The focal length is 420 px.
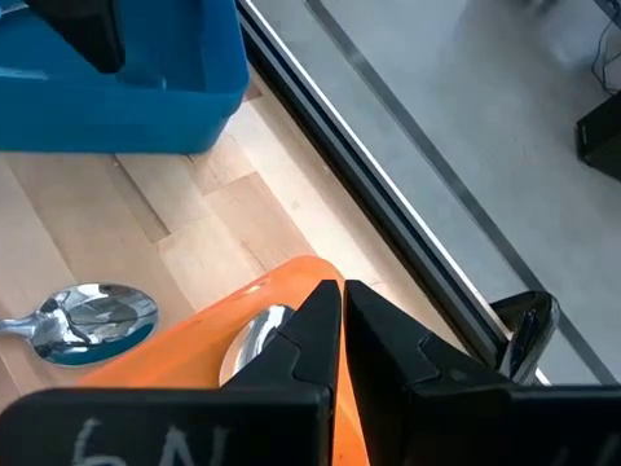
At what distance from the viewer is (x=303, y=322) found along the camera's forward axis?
8.0cm

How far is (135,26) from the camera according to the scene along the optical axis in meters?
0.31

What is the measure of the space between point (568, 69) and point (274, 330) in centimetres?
265.1

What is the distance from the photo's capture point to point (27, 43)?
0.27m

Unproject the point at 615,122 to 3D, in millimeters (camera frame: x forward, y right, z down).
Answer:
(1799, 1319, -478)

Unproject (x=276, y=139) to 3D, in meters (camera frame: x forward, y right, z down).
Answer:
(0.310, -0.025, -0.069)

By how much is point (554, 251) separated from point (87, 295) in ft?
5.81

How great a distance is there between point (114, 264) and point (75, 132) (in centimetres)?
7.6

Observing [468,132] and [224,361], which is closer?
[224,361]

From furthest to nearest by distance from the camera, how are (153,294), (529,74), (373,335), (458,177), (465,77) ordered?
(529,74)
(465,77)
(458,177)
(153,294)
(373,335)

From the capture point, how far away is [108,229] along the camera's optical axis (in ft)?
0.79

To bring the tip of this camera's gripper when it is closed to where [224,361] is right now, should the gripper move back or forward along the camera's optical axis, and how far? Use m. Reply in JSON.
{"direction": "forward", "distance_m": 0.113}

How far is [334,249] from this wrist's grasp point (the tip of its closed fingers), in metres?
0.18

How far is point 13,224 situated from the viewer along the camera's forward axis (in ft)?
0.74

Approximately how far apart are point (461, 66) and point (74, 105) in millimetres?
2030

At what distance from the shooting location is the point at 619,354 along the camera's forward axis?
4.991ft

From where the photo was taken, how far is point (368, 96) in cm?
162.8

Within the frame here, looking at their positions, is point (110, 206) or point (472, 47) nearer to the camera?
point (110, 206)

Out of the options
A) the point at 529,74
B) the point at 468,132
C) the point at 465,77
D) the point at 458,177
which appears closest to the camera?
the point at 458,177

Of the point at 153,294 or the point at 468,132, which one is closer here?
the point at 153,294

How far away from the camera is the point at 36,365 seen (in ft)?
0.67

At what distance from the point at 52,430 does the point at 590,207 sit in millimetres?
2181

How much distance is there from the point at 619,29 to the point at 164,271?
3.02m

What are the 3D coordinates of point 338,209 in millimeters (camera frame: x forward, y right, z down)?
(304, 20, -17)

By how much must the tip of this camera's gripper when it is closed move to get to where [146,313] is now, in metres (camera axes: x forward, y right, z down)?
(0.100, -0.092, 0.023)

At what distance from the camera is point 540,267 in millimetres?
1565

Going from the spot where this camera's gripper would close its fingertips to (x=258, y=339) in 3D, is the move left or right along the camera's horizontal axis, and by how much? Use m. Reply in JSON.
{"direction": "left", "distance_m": 0.037}
